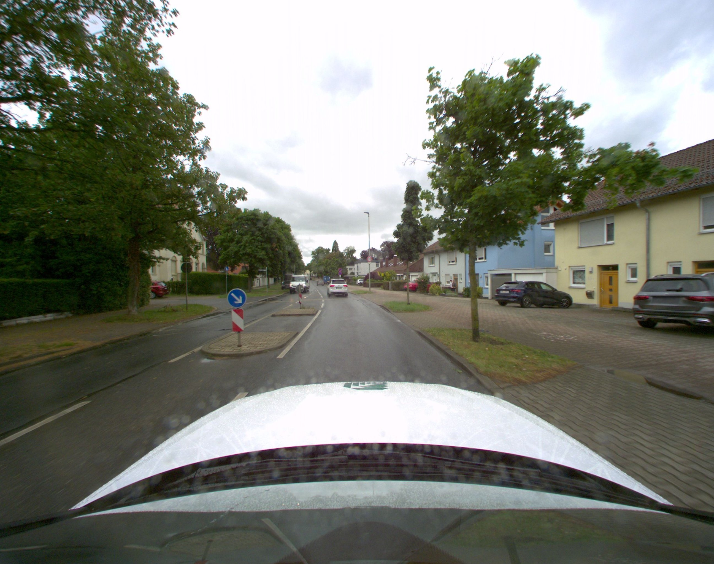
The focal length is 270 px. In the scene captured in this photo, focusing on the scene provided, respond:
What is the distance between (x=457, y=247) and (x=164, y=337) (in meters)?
8.94

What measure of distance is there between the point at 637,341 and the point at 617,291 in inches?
414

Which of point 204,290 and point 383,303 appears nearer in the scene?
point 383,303

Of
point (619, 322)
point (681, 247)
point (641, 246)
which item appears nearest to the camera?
point (619, 322)

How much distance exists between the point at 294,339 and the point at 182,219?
30.3 feet

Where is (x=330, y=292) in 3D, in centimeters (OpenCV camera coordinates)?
(-285, 111, 2402)

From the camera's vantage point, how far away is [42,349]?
6.51 m

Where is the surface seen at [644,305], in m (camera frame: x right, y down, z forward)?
(8.39, 0.74, 7.92)

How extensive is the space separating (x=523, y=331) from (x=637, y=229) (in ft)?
35.9

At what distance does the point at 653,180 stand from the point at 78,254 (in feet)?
68.4

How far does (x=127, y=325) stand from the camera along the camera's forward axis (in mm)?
9957

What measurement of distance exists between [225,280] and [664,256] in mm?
37534

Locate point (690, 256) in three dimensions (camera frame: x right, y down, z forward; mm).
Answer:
(14115, -1028, 11491)

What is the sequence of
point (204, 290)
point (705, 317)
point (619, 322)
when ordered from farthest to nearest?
point (204, 290) → point (619, 322) → point (705, 317)

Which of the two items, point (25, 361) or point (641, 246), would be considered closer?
point (25, 361)

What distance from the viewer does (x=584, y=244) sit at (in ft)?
52.4

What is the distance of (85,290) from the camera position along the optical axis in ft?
42.0

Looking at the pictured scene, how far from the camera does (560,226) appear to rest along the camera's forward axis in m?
17.3

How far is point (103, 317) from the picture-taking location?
11.5m

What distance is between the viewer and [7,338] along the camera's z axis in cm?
764

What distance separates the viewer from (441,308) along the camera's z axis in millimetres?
13848

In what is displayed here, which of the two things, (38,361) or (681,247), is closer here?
(38,361)

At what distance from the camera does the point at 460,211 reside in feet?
20.0
